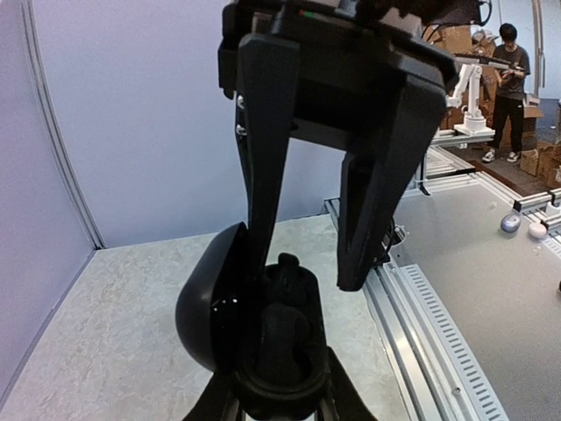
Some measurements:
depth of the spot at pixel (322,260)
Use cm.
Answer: I'd say 61.6 cm.
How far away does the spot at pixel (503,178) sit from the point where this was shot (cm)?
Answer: Depth: 241.4 cm.
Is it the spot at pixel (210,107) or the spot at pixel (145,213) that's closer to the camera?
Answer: The nearer one is the spot at pixel (210,107).
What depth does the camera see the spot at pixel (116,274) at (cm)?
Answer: Its depth is about 67.2 cm.
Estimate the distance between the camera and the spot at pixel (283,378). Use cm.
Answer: It's roughly 6.2 cm from the lens.
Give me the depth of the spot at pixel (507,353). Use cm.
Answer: Approximately 32.0 cm.
